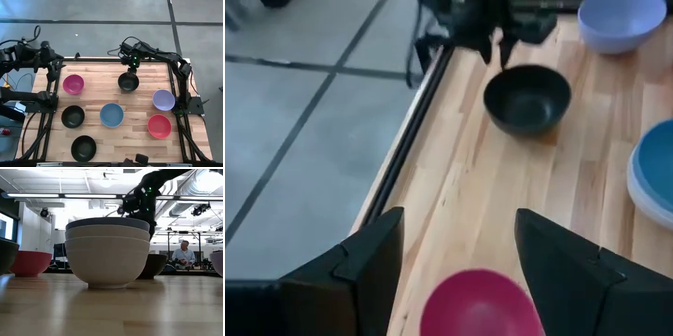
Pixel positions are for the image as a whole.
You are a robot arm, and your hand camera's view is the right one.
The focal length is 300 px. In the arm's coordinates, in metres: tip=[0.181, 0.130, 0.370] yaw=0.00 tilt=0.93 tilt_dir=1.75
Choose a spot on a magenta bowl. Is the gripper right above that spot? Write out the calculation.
Magenta bowl: pixel (480, 303)
Where the gripper would land: (510, 323)
Error right in the picture ≈ -0.038 m
Error up in the picture ≈ 0.025 m
Picture right, in the arm's axes = (cos(yaw), sin(yaw)) = (cos(0.00), sin(0.00)) = (1.000, 0.000)
Picture up, in the arm's axes = (-sin(yaw), cos(yaw)) = (0.000, 1.000)
Move = error right × picture right + error up × picture up = -0.038 × (1.000, 0.000) + 0.025 × (0.000, 1.000) = (-0.038, 0.025) m
Target = tip + move = (0.181, 0.130) + (-0.038, 0.025) = (0.143, 0.155) m
Length of the move = √((-0.038)² + 0.025²) = 0.045 m
Lined up (within 0.02 m)? 0.045 ≥ 0.02, so no
